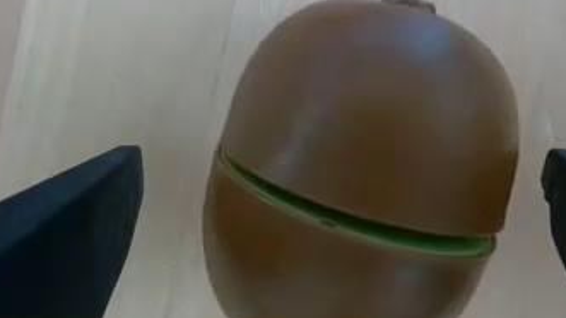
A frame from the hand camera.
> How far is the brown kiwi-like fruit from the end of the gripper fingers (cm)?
3
